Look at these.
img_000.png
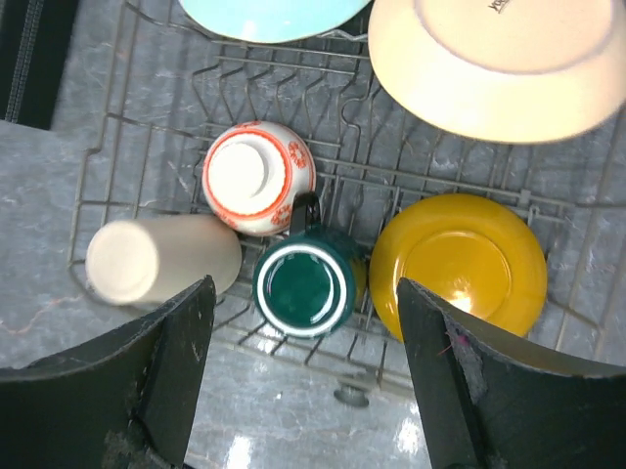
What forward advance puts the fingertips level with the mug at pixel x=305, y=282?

8.0 cm

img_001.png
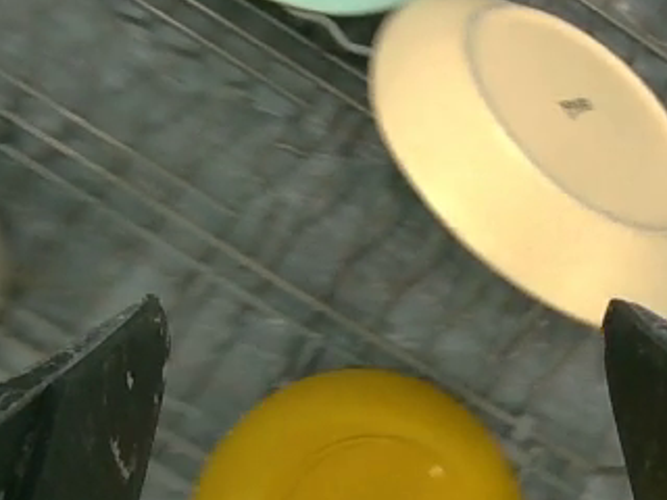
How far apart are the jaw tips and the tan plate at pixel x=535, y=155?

19.8 cm

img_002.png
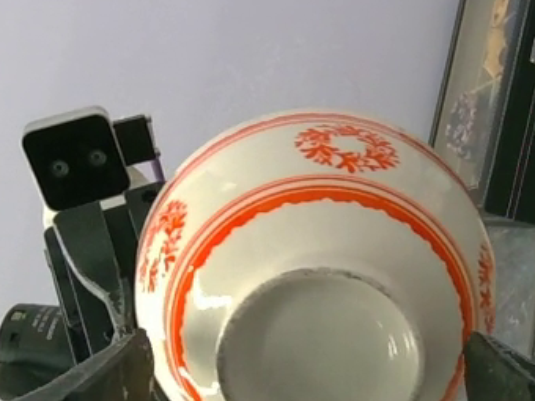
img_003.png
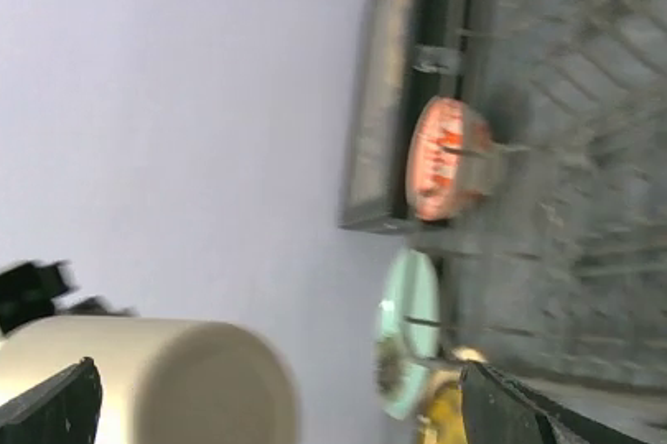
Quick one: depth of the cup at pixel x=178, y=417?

18.2 cm

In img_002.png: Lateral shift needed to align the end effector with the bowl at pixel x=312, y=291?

0.1 cm to the right

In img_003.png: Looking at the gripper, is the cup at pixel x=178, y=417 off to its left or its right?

Left

